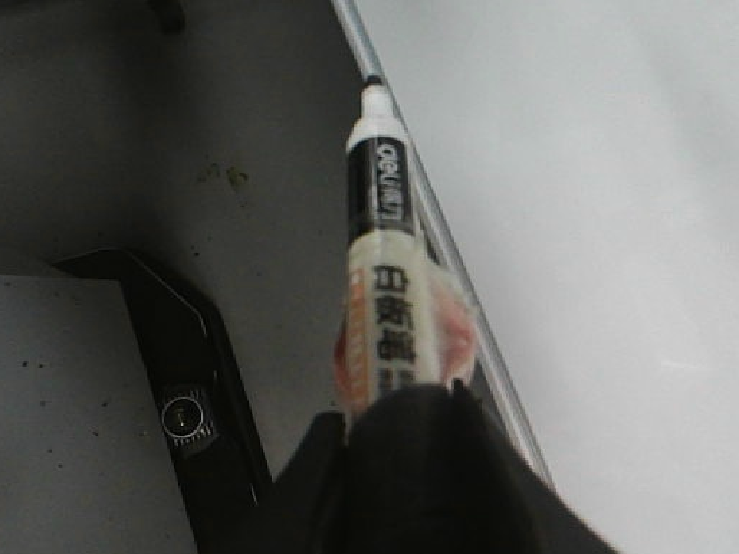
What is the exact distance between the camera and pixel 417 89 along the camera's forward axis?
43.3 cm

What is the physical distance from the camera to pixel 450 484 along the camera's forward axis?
0.087 meters

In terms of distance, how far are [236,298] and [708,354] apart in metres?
0.882

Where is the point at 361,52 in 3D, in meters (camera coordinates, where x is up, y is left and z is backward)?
(0.146, 0.005, -0.462)

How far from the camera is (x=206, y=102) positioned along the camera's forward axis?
3.902 ft

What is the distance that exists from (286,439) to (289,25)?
69.3 cm

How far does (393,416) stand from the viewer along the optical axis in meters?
0.108

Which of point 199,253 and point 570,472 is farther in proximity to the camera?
point 199,253

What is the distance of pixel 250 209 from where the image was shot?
3.793ft

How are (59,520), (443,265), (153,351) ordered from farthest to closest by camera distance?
(153,351)
(59,520)
(443,265)

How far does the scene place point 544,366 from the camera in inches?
15.46

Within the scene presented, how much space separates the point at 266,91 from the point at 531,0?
894 millimetres

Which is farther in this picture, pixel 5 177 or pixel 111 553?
pixel 5 177

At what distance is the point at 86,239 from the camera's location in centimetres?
112.5

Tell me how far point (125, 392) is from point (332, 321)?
0.385 m

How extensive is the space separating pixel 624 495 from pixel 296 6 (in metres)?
1.073

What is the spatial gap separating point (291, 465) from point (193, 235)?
1083 mm

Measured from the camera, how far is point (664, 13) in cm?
30.8

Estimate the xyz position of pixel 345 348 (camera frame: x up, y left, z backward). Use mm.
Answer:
(-13, 4, -131)

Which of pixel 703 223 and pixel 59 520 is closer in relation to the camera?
pixel 703 223

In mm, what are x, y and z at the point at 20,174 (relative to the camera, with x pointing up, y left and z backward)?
(160, 547, -1138)

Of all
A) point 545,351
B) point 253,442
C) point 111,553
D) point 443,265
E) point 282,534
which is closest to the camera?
point 282,534

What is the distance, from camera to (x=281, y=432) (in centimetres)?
108.2
